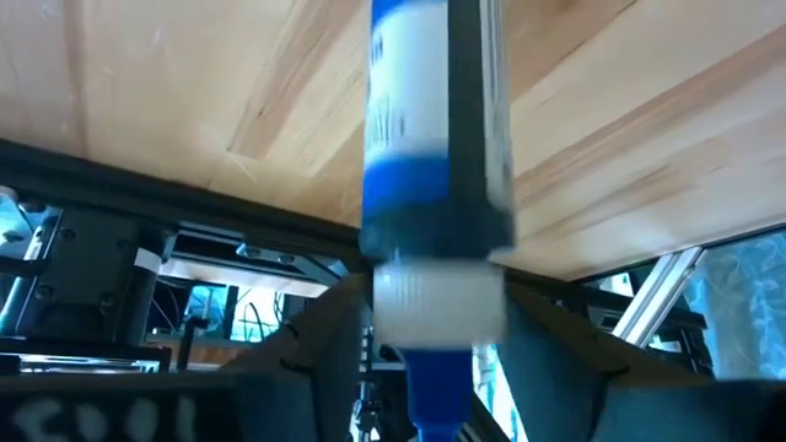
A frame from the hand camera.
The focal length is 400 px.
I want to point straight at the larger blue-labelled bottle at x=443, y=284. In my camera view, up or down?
up
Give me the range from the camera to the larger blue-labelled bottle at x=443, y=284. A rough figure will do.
approx. 8 cm
